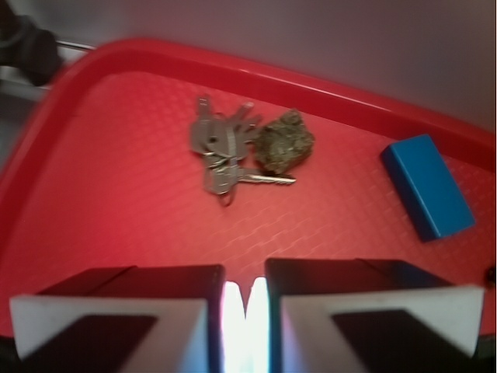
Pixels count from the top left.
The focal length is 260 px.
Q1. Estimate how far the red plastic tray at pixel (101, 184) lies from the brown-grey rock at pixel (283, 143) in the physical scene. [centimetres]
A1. 12

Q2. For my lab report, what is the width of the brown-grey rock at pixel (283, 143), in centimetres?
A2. 3

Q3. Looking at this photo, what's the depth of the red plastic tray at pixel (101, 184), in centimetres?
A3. 16

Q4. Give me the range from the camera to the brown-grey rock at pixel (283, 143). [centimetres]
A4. 14

